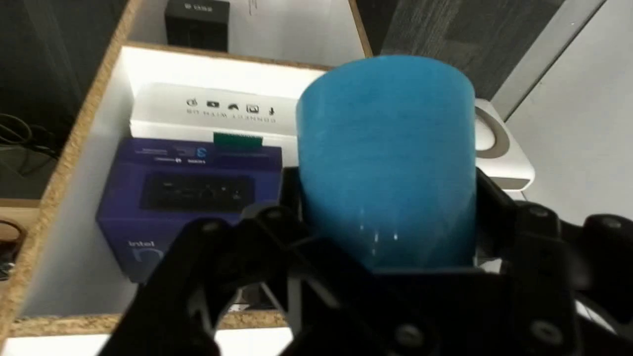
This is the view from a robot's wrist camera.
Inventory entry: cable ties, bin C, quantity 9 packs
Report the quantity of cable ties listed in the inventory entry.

The entry lists 9 packs of cable ties.

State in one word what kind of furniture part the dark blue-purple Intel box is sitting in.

Drawer

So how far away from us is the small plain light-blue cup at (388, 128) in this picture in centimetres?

11.8

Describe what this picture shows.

A black gripper holds a blue cup above an open drawer containing a purple-blue box and a white printed box.

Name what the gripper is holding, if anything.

a blue cup

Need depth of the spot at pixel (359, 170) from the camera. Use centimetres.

11.8

